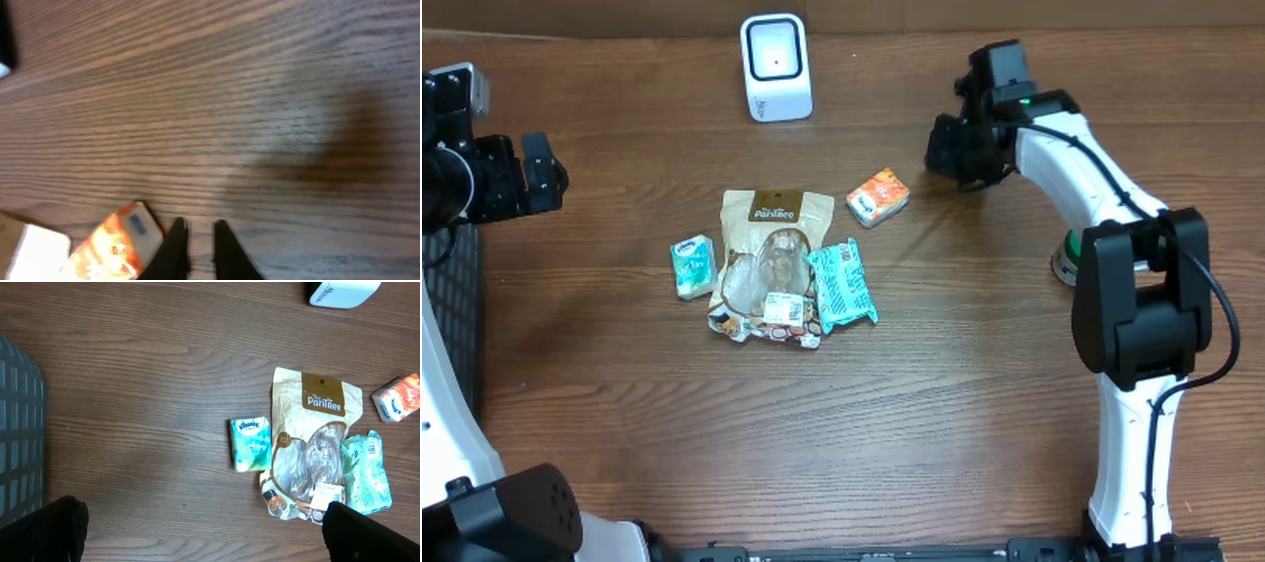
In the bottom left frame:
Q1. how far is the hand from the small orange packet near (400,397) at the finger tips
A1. approximately 44.6 centimetres

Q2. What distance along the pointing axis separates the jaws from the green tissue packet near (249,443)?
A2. approximately 23.9 centimetres

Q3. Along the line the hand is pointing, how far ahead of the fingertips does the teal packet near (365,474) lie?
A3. approximately 24.6 centimetres

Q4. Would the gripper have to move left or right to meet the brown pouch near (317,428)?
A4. right

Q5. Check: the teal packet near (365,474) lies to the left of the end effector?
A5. no

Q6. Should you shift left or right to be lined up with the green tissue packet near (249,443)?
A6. right

